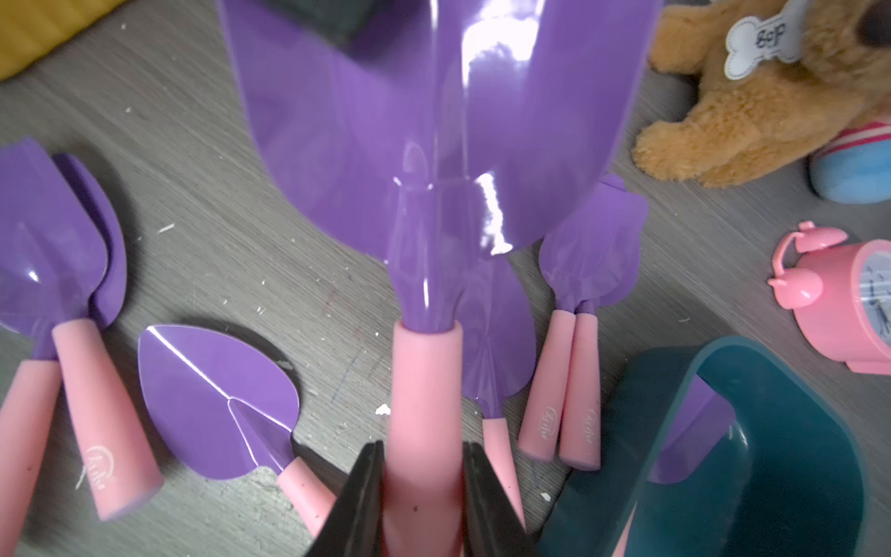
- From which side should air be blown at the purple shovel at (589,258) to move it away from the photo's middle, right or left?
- left
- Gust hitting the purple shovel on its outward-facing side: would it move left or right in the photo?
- left
